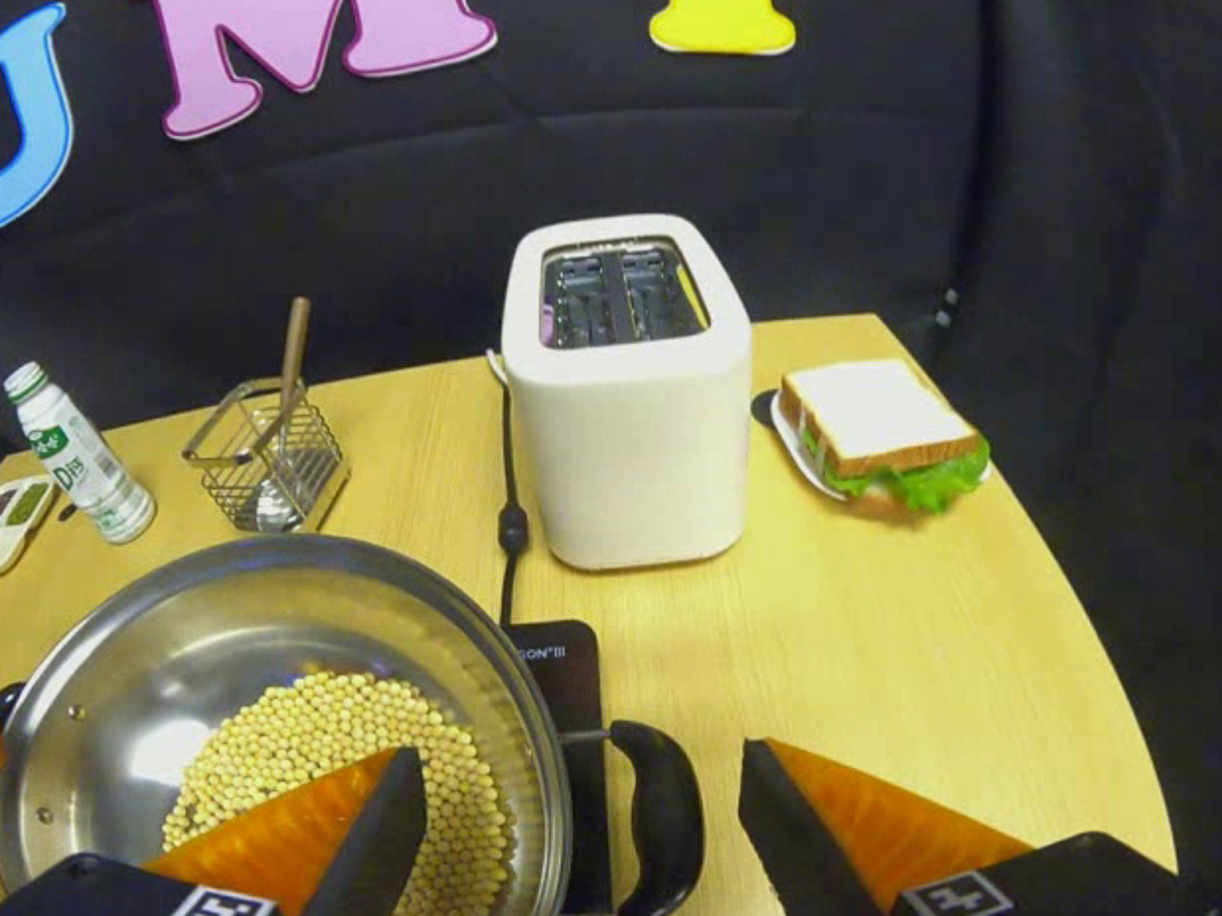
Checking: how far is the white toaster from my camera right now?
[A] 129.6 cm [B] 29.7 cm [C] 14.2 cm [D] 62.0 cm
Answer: B
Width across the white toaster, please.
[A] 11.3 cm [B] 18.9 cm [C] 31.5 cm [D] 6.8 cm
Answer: A
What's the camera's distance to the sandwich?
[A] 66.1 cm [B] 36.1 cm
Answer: B
